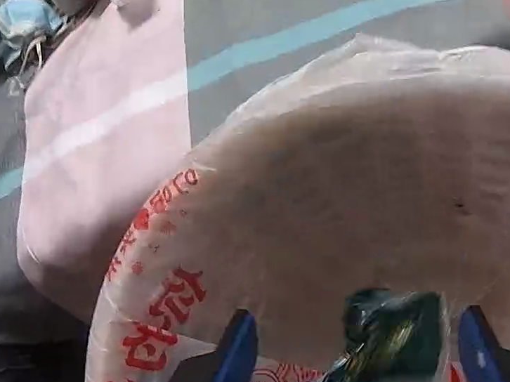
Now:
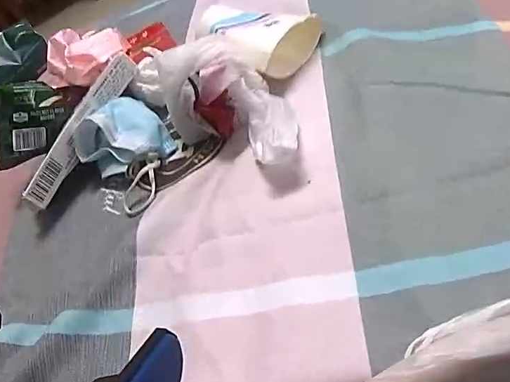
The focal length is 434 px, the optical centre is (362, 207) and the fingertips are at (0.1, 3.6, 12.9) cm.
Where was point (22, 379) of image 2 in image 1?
out of view
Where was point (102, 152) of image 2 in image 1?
[2, 47]
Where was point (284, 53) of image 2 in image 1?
out of view
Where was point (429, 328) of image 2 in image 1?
[244, 102]
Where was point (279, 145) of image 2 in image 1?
out of view
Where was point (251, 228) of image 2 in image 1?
[108, 62]
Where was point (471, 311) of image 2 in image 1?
[285, 75]
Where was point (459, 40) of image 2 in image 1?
out of view
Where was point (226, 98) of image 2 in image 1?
out of view
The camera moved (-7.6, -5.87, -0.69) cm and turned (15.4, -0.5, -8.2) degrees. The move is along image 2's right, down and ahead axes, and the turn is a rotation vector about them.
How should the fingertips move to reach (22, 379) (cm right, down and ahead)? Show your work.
Match in image 1: out of view, so can't triangulate
Depth ≈ 19.2 cm
Right of the camera ≈ -21.3 cm
Down from the camera ≈ 10.7 cm
Offset = (right, down, depth) - fingertips = (-21.3, 10.7, 19.2) - (0.1, 3.6, 12.9) = (-21.4, 7.1, 6.3) cm
Between the fingers? no
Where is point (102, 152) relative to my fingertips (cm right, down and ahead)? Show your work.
Match in image 1: (2, 47)
Lens distortion: too large to triangulate
Depth ≈ 27.4 cm
Right of the camera ≈ -18.9 cm
Down from the camera ≈ -4.0 cm
Offset = (right, down, depth) - fingertips = (-18.9, -4.0, 27.4) - (0.1, 3.6, 12.9) = (-19.0, -7.6, 14.5) cm
Between the fingers? no
